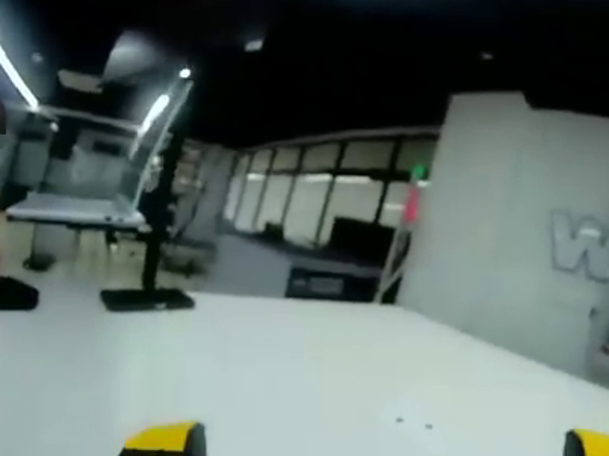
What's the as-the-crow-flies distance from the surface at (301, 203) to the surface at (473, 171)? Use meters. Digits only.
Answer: 2.810
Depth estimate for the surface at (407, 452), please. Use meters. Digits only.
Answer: 0.235
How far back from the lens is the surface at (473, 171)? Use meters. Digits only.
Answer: 2.505
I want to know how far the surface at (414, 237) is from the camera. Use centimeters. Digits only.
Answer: 282.4
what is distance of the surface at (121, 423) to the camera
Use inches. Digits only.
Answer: 7.8
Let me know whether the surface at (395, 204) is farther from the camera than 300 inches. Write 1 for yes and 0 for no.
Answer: 0
